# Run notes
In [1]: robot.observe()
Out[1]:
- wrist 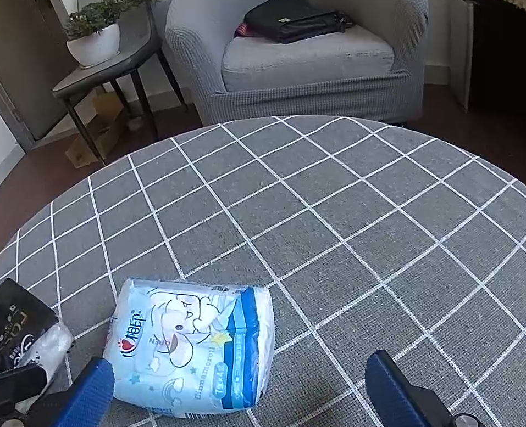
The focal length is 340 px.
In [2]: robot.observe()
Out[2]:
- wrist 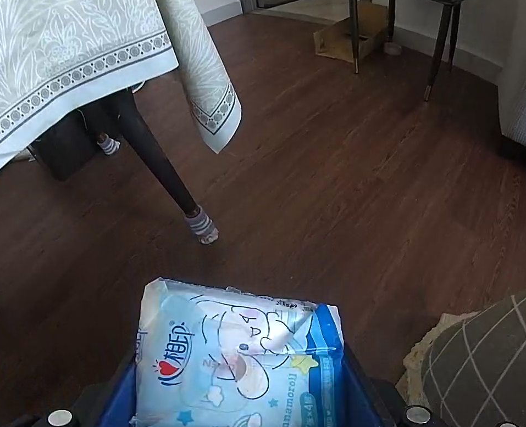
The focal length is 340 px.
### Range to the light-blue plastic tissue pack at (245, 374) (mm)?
About 90 millimeters.

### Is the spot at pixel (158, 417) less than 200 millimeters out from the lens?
yes

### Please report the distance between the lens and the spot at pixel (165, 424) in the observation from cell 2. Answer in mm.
It's roughly 81 millimeters from the lens.

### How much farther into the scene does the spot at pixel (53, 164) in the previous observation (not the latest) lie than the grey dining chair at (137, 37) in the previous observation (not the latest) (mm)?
403 millimeters farther.

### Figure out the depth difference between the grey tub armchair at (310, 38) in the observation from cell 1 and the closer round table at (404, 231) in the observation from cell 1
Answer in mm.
Roughly 754 millimeters.

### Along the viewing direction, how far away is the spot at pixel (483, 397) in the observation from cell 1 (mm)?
99 millimeters, roughly.

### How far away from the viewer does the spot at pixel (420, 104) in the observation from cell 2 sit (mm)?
Somewhere near 1049 millimeters.

